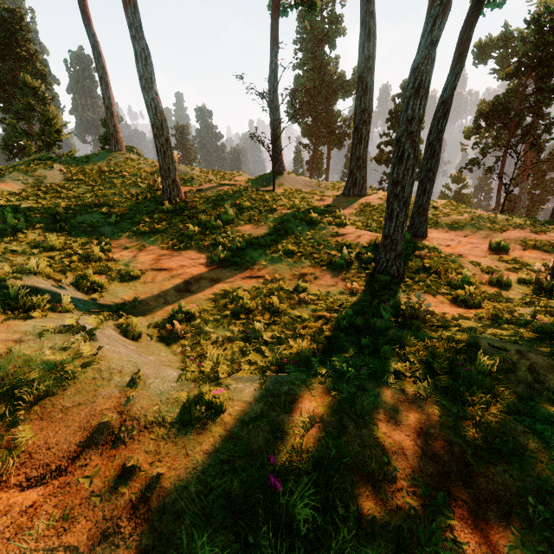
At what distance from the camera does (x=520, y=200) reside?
160 ft

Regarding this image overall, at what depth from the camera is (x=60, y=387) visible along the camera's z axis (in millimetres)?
2885

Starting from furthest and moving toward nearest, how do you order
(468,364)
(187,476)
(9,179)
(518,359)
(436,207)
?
(436,207), (9,179), (518,359), (468,364), (187,476)

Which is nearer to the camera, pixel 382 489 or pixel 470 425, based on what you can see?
pixel 382 489

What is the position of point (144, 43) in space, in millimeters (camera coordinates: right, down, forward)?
(-5443, -9619, 11422)

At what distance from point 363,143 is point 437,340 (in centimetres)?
1584

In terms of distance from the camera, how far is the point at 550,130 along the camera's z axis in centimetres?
2962

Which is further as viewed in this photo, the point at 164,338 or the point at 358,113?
the point at 358,113

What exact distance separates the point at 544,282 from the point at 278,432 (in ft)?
28.6

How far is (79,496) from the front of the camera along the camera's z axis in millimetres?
2057

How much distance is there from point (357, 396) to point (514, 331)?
12.4 feet

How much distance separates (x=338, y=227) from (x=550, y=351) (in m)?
8.67

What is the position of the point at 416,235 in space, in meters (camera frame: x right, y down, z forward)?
(6.11, -1.80, 12.10)

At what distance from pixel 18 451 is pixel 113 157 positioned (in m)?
22.5

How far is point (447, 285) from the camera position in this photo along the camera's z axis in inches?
304

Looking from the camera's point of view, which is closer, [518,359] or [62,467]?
[62,467]

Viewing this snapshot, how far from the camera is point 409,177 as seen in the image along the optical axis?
22.8ft

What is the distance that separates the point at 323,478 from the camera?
1938 millimetres

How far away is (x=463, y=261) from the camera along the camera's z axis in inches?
354

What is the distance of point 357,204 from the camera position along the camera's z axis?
16250 millimetres

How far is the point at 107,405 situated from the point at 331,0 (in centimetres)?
6672

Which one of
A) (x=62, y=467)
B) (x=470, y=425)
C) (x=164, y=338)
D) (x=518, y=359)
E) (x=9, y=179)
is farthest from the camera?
(x=9, y=179)

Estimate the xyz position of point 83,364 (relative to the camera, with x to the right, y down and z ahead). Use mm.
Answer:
(-2187, 993, 3131)
